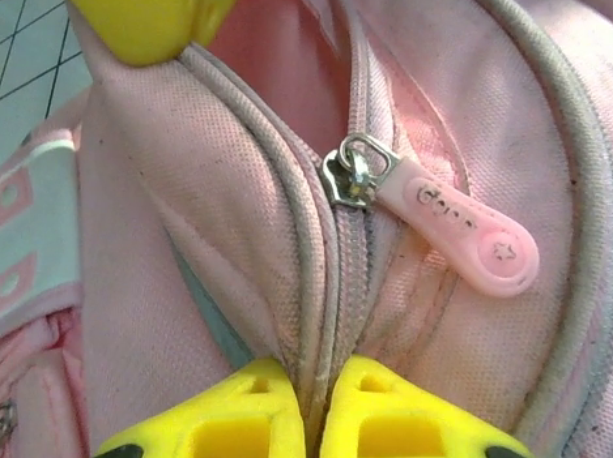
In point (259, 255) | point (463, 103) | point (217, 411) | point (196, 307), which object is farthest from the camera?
point (196, 307)

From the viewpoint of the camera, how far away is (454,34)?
128mm

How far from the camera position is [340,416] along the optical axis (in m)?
0.073

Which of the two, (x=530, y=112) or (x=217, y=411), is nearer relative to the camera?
(x=217, y=411)

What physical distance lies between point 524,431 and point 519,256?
0.031 metres

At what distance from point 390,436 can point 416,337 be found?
3.3cm

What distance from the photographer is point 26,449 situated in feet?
0.615

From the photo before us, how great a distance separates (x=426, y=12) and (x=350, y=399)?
0.340 ft

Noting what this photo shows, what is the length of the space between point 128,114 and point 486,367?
8.9 cm

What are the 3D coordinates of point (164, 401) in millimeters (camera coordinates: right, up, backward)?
(-38, -45, -137)

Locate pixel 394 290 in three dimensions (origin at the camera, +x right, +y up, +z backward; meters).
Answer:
(0.017, -0.012, -0.103)

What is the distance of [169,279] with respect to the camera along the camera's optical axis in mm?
149

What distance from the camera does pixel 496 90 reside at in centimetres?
11.7

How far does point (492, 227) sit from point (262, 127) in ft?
0.152

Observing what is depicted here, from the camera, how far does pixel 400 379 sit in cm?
8.4

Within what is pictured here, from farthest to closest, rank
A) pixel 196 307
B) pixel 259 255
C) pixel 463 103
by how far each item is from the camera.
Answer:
1. pixel 196 307
2. pixel 463 103
3. pixel 259 255

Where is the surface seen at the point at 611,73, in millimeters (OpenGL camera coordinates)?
(73, 38, -123)

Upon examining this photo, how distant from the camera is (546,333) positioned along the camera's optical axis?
9.8cm

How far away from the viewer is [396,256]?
4.06 inches

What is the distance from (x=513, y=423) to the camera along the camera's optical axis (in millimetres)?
96

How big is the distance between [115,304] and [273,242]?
9.1 cm

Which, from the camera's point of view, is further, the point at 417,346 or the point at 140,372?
the point at 140,372
